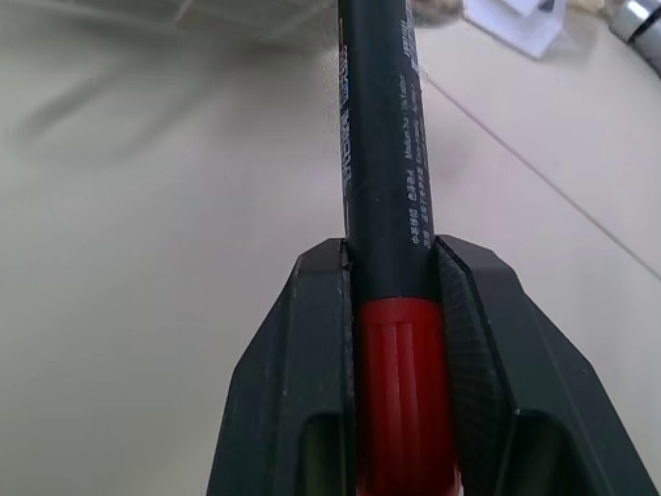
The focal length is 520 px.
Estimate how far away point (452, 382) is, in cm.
7.5
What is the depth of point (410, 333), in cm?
7.8
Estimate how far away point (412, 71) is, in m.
0.111
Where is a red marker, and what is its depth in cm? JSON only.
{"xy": [406, 473], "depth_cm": 7.0}
